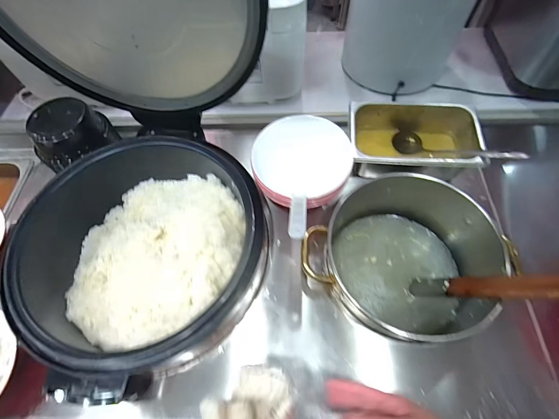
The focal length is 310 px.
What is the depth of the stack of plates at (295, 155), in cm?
64.2
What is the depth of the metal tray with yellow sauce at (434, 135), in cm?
68.5
